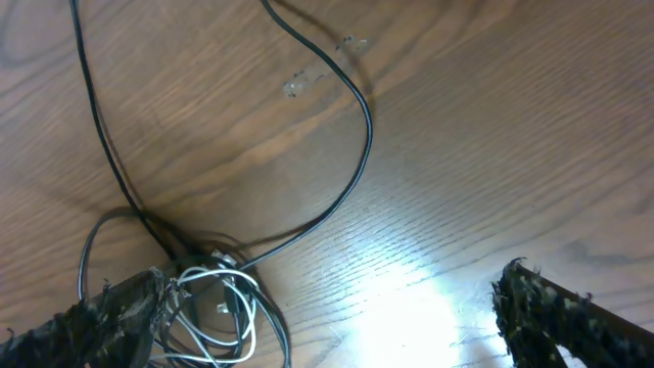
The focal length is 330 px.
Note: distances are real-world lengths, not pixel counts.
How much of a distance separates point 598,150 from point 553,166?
3.1cm

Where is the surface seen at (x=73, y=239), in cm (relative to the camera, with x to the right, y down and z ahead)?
(-28.8, 6.6, 37.7)

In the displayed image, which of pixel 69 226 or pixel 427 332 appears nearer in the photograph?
pixel 427 332

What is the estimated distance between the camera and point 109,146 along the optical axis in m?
0.342

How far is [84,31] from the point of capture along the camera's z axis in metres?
0.325

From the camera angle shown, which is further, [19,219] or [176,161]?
[19,219]

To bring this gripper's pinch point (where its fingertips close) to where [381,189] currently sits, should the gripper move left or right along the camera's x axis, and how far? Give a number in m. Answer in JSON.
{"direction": "right", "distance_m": 0.050}

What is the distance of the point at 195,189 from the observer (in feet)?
1.077

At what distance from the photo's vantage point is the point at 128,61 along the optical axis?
32.0 centimetres

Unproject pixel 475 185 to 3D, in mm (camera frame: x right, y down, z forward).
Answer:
(123, 3, 268)

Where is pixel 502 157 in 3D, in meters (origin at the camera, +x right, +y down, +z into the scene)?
(0.140, -0.019, 0.260)

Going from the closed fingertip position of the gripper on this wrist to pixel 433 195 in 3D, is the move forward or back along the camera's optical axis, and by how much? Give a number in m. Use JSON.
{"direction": "forward", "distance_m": 0.183}

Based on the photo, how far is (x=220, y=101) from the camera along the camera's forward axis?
306mm

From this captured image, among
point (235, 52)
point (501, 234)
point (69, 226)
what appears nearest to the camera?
point (501, 234)

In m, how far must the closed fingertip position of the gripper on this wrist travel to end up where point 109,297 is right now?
0.053

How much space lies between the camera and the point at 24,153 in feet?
1.215

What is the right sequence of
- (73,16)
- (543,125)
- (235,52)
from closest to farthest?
(543,125)
(235,52)
(73,16)

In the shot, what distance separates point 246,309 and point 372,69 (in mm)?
254

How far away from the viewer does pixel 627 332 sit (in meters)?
0.060

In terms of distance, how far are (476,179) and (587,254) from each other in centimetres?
10.3

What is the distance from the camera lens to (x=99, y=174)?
1.154 feet

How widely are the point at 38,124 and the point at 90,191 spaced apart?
9.3 centimetres

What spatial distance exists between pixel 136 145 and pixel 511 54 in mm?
347

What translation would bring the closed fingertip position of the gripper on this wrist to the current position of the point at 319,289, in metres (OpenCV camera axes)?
(-0.004, 0.068, 0.222)

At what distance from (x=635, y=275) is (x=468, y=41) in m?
0.221

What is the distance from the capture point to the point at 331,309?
318 millimetres

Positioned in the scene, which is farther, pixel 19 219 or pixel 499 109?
pixel 19 219
